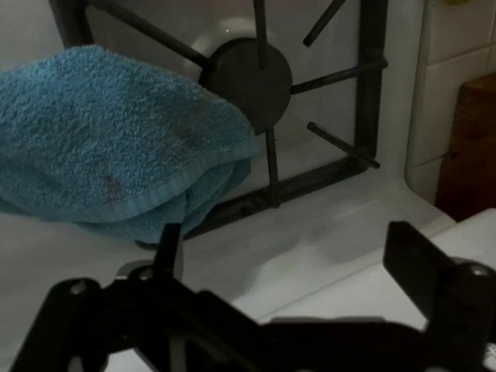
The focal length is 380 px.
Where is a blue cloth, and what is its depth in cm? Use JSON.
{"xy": [88, 135], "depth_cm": 24.0}
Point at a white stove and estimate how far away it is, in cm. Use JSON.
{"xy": [254, 268], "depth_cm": 39.7}
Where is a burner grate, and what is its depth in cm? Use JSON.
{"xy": [368, 103], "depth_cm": 38.0}
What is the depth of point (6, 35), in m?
0.243
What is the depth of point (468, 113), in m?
0.400
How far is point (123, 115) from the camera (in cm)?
23.7
